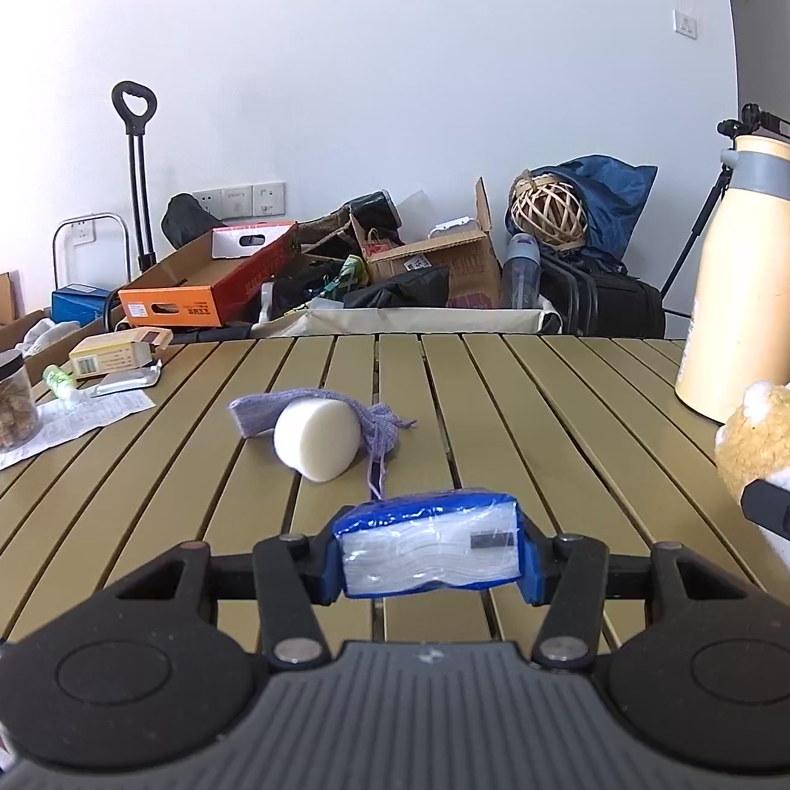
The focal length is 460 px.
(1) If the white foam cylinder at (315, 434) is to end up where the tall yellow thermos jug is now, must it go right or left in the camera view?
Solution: right
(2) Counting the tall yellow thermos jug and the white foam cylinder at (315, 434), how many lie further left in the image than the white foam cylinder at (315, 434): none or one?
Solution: none
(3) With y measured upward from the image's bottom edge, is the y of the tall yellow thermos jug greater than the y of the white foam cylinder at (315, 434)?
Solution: yes
